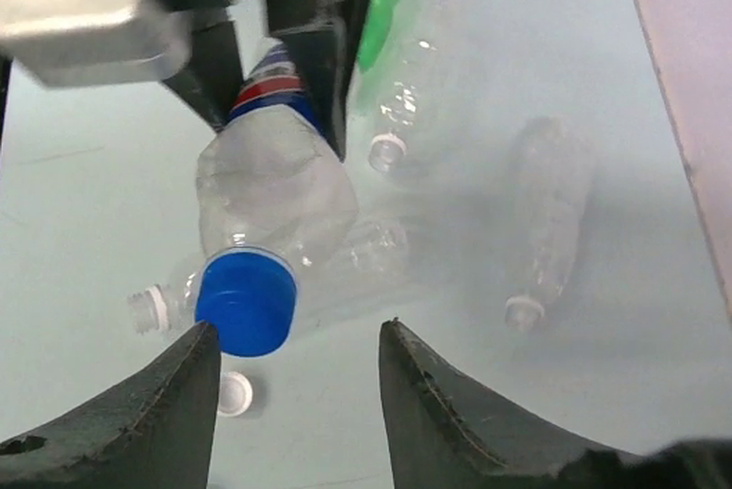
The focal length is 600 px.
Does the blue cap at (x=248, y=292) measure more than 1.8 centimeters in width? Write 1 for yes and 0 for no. 1
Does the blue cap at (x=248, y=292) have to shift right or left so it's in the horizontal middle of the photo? right
